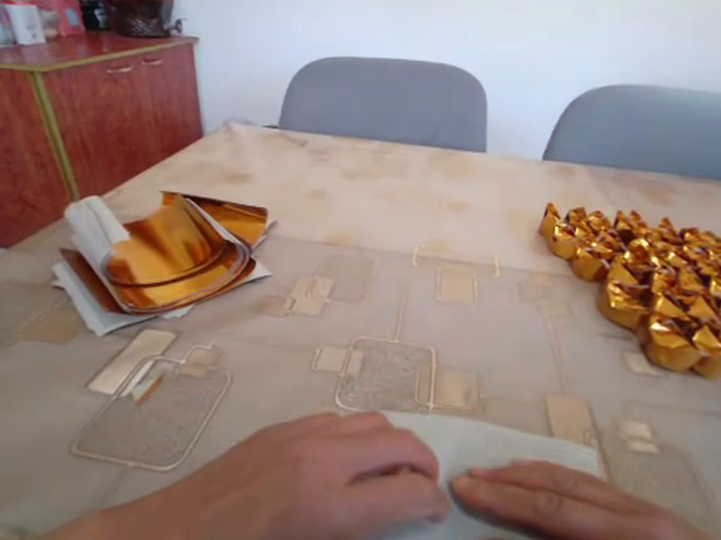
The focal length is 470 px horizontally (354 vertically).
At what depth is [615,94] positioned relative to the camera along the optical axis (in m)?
0.733

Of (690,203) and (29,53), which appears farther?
(29,53)

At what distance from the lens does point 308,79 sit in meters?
0.791

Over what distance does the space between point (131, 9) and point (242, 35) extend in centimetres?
36.3

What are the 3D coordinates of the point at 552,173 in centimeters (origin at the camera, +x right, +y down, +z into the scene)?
(31.1, -20.6, 72.3)

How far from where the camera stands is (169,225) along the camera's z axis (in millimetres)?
445

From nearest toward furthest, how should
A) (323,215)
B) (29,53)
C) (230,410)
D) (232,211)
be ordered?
(230,410), (232,211), (323,215), (29,53)

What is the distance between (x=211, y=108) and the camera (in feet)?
5.883

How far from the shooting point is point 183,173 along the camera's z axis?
63.1 centimetres

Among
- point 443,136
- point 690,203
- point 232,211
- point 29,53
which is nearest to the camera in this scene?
point 232,211

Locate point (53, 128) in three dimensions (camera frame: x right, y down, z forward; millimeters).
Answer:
(-790, -479, 1137)

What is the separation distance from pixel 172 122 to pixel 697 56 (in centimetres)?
183.4

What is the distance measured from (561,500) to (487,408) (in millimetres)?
91

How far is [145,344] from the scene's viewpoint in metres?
0.371

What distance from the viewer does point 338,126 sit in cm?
81.3

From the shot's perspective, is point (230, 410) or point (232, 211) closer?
point (230, 410)

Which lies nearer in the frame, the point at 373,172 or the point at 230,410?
the point at 230,410

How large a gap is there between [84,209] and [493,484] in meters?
0.417

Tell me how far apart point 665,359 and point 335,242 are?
325mm

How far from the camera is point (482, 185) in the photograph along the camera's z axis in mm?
668

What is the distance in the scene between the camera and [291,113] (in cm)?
82.8

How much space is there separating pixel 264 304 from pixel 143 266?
0.351 feet

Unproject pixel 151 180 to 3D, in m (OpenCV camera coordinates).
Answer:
(-0.279, -0.158, 0.610)
